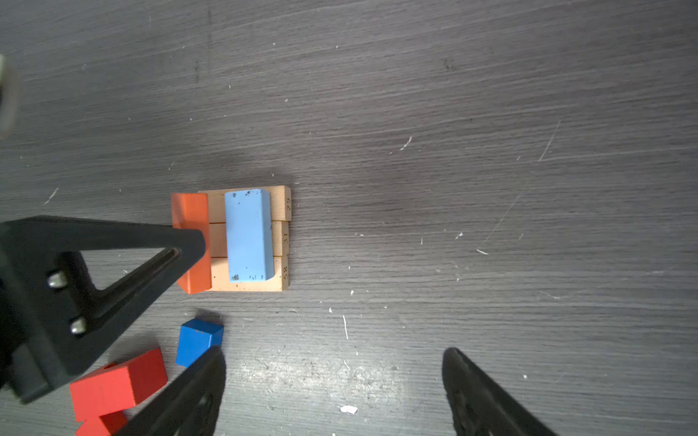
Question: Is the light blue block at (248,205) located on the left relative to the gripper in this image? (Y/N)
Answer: Y.

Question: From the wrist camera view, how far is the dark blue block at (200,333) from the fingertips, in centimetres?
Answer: 15.1 centimetres.

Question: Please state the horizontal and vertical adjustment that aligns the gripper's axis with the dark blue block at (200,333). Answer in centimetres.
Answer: Left by 10.7 centimetres / down by 7.7 centimetres.

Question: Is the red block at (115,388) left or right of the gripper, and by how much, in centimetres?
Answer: Left by 17.2 centimetres.

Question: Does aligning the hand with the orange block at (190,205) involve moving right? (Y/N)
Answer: N.

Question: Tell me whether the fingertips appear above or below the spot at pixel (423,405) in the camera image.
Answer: Above.

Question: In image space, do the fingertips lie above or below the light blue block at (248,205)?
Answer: Below.

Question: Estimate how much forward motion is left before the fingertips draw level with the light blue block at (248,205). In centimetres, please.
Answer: 9.7 centimetres.

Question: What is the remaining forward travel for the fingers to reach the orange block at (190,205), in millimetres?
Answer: 82 millimetres.

